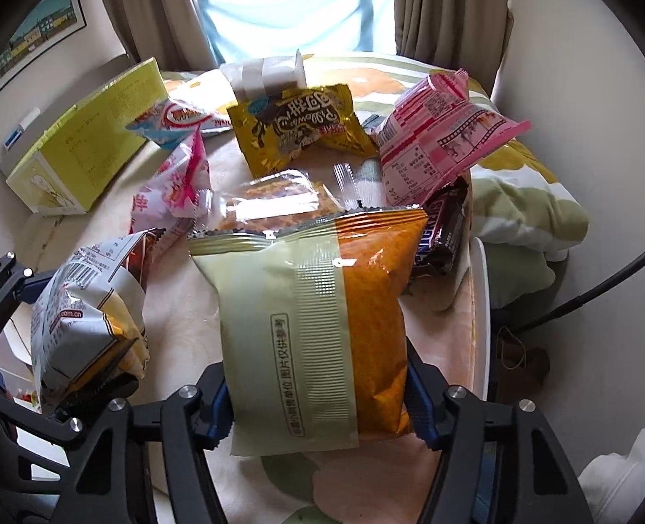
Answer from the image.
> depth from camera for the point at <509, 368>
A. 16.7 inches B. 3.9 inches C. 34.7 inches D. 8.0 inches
A
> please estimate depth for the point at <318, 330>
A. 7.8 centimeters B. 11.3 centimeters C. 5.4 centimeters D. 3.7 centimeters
A
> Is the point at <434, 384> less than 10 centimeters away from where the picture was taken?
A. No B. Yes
B
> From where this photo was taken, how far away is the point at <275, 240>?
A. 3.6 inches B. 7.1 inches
A
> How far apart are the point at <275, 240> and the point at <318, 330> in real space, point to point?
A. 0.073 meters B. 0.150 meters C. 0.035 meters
C
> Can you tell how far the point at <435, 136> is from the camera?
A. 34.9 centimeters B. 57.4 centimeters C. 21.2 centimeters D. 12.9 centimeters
D
